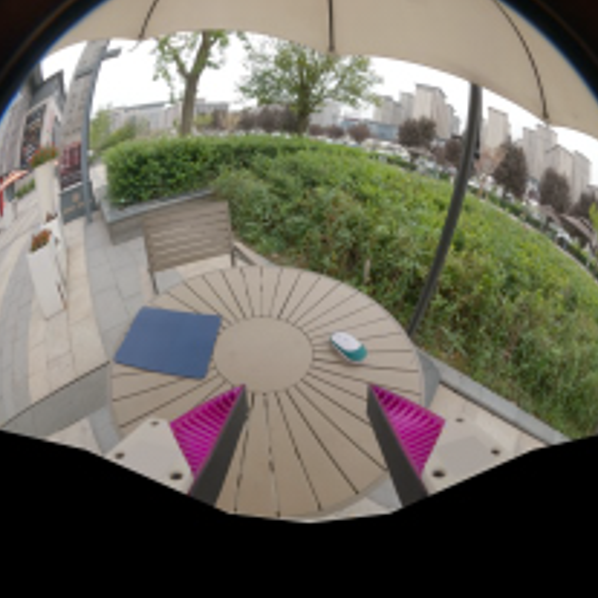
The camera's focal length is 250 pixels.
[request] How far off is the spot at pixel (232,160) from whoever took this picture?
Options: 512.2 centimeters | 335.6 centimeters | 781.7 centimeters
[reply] 335.6 centimeters
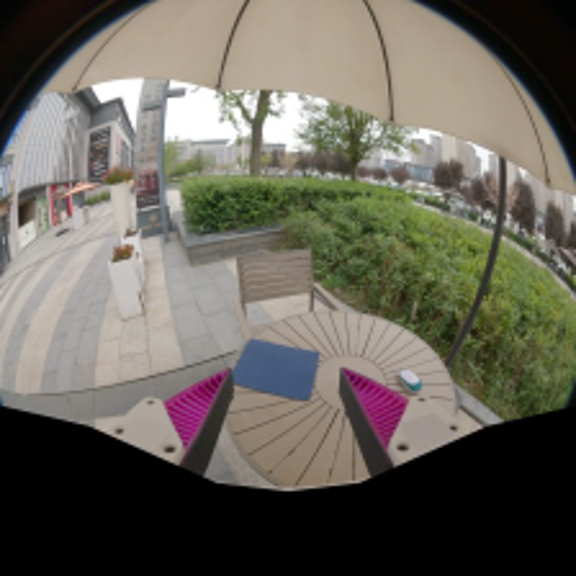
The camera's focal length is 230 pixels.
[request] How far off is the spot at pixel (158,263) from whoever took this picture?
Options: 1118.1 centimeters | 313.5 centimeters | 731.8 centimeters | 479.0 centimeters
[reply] 313.5 centimeters
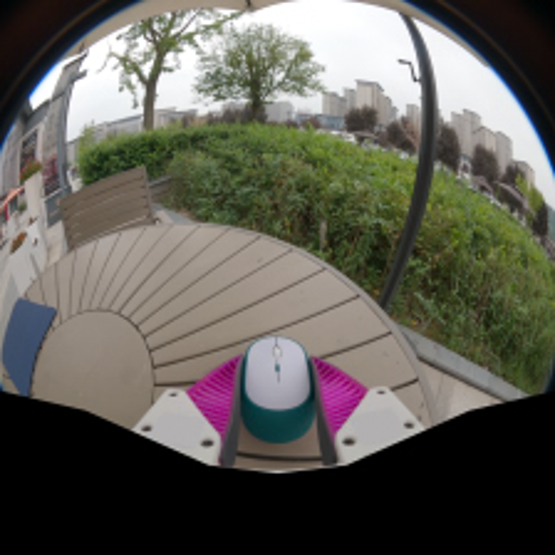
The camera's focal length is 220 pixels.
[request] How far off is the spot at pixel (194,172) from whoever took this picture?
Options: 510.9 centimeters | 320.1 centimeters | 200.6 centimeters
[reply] 200.6 centimeters
